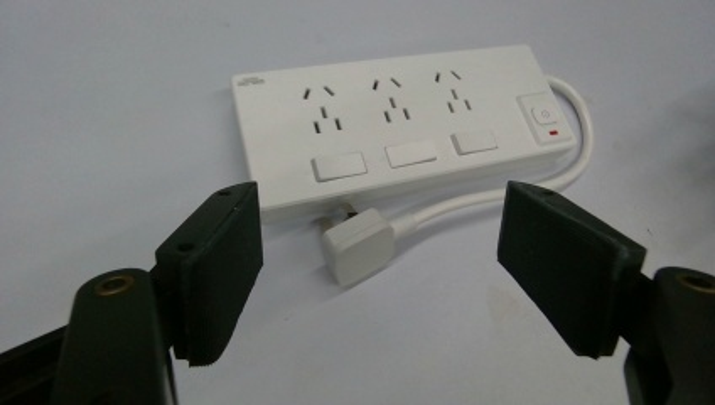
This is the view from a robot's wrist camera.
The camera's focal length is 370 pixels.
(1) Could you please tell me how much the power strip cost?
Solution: I'm sorry, but I can't tell the price of the power strip from a photo.
(2) How far away from the viewer does the white power strip located at (397, 127) sit? Use centimeters. Use a full sentence.
Solution: Relative to the camera, the white power strip located at (397, 127) sits at a depth of 21.8 cm.
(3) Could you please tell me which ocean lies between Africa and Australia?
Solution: The Indian Ocean lies between Africa and Australia.
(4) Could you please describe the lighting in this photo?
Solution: The lighting is rather dim, with a cool, greyish cast.
(5) Test: the white power strip located at (397, 127) width greater than 5 cm? Answer yes or no.
Solution: Yes
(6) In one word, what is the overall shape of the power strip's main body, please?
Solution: Rectangular
